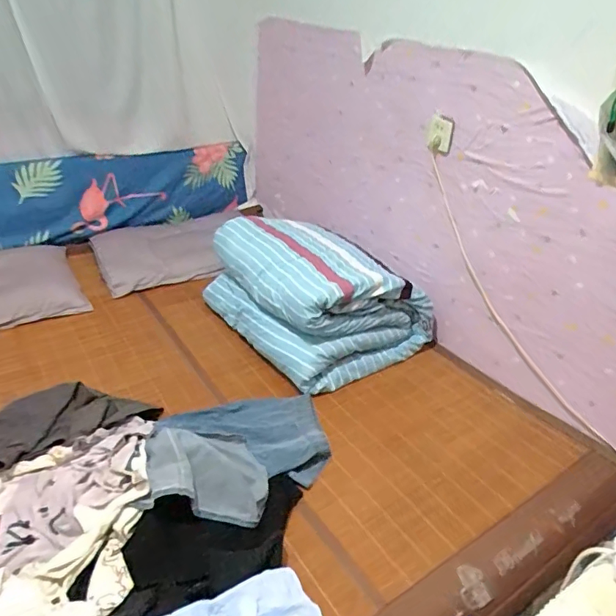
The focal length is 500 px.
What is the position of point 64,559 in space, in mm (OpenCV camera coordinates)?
(-468, 483, 951)

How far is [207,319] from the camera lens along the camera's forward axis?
1844mm

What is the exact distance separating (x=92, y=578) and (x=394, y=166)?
1.319 metres

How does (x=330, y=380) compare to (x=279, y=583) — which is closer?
(x=279, y=583)

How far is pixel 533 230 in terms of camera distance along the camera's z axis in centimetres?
131.5

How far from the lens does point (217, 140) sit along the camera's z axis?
2.324 metres

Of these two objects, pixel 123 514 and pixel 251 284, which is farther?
pixel 251 284

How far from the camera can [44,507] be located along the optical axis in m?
1.058

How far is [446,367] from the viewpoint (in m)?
1.561

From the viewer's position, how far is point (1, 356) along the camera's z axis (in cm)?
159.6

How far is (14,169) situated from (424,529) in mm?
1878

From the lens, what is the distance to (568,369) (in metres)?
1.325

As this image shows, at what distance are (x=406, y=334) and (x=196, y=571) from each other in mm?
972

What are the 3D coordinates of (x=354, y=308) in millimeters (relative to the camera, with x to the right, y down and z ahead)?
(137, 1, 1459)

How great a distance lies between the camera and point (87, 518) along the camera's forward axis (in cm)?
100.5

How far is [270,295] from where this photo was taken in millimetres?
1510

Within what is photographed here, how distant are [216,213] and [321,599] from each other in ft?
5.972

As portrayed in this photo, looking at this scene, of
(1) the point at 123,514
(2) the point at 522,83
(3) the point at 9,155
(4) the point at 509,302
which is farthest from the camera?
(3) the point at 9,155

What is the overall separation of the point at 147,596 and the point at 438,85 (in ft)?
4.736

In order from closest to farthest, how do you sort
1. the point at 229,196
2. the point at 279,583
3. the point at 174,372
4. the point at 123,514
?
1. the point at 279,583
2. the point at 123,514
3. the point at 174,372
4. the point at 229,196

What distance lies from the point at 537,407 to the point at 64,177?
1974mm

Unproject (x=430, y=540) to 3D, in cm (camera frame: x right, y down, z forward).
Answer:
(26.2, 50.0, 106.6)

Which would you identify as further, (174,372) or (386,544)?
(174,372)
